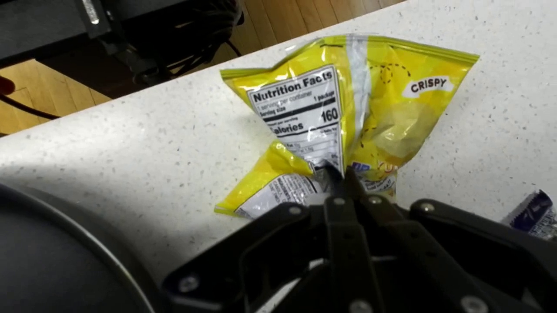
Work out which of the spot at column 66, row 164 and the spot at column 495, row 35 is closer to the camera.
the spot at column 66, row 164
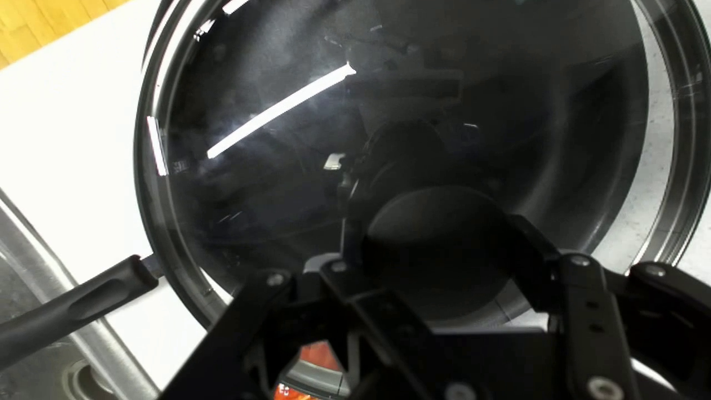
Work out which of the spot at column 61, row 350 and the spot at column 351, row 253 is closer to the camera.
the spot at column 351, row 253
